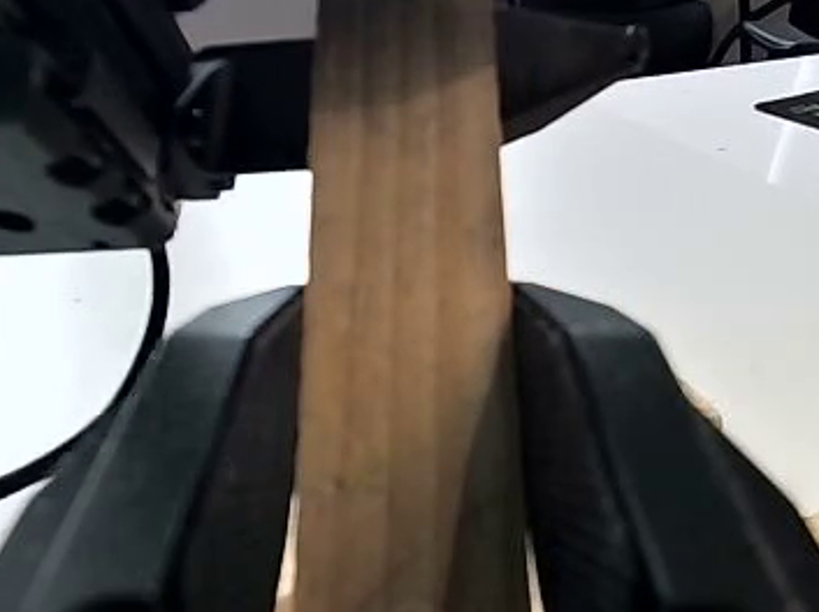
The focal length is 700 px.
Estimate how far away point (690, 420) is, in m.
0.067
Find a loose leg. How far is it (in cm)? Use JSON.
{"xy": [407, 158], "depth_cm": 10.3}
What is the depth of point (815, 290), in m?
0.412
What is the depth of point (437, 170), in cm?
10.2
